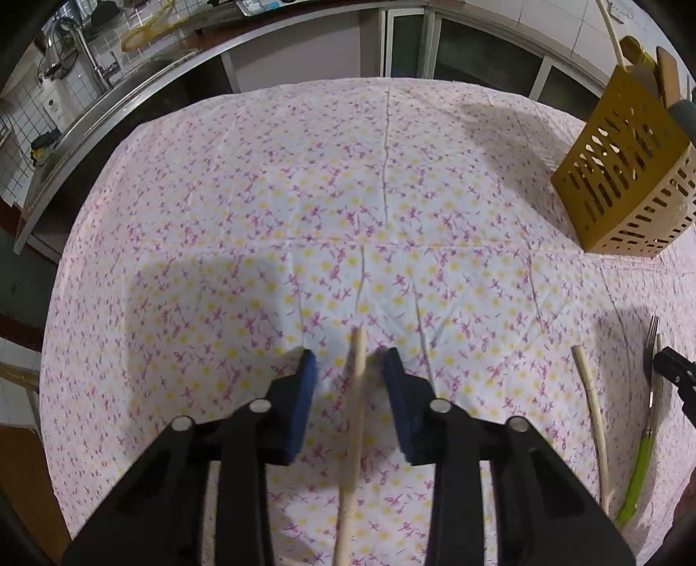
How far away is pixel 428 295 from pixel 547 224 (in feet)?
0.36

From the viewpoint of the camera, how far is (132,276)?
13.9 cm

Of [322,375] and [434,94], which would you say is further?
[434,94]

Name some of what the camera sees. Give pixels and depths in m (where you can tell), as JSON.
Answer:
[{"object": "wooden chopstick", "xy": [353, 418], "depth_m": 0.111}, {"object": "floral tablecloth", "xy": [304, 195], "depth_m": 0.155}, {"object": "fork", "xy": [651, 348]}]

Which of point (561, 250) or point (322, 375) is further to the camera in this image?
point (561, 250)

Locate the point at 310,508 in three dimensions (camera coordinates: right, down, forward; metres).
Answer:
(-0.018, 0.106, 0.093)

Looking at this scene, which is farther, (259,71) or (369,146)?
(259,71)

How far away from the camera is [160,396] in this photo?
11.2cm

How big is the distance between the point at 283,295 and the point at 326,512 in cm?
11.2

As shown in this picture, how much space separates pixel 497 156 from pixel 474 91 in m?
0.12

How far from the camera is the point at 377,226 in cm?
14.5

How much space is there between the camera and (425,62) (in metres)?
0.87

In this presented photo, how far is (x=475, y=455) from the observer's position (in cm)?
5.4

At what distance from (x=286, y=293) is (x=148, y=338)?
0.09 meters

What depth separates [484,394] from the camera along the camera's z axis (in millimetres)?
112

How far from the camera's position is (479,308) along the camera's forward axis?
0.13 m

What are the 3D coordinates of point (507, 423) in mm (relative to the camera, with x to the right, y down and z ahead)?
(49, 43, 64)

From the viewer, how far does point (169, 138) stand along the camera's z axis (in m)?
0.20
